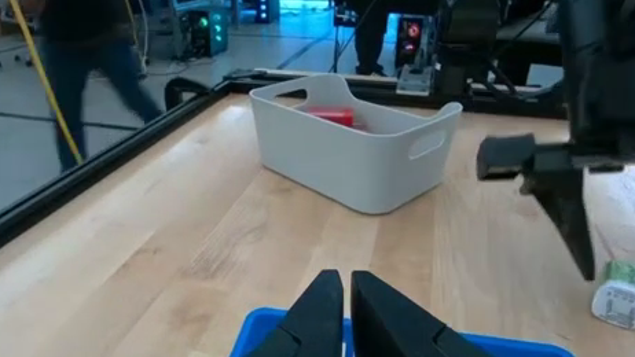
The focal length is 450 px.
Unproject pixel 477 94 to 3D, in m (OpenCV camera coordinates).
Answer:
(0.252, -0.132, 0.720)

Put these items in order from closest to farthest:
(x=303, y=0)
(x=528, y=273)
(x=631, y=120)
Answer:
(x=631, y=120) < (x=528, y=273) < (x=303, y=0)

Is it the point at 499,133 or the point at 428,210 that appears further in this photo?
the point at 499,133

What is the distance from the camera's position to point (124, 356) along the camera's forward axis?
0.867 feet

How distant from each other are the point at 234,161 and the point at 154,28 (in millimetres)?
4758

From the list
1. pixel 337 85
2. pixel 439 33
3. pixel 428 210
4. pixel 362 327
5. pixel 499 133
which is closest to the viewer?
pixel 362 327

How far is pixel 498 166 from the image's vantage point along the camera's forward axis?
0.311 meters

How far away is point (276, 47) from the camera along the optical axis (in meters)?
5.031

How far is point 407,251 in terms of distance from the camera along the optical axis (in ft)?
1.208

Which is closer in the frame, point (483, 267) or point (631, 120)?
point (631, 120)

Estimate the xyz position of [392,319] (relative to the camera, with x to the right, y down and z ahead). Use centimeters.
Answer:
(1.3, 2.5, 7.7)

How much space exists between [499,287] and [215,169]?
0.318 meters

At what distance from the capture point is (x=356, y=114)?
1.794 feet

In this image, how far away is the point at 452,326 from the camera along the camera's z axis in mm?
294

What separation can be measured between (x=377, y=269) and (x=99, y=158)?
339 mm

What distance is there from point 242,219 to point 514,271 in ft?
0.768

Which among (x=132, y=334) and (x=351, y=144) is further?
(x=351, y=144)

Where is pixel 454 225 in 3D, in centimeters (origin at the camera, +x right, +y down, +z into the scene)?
(12.3, 4.3, 40.5)

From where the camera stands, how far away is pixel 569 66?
322mm

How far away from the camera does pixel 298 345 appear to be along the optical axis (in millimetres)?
66

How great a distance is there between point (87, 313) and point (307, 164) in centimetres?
23.7

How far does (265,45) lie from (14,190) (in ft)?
11.102

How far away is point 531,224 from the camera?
0.409 m
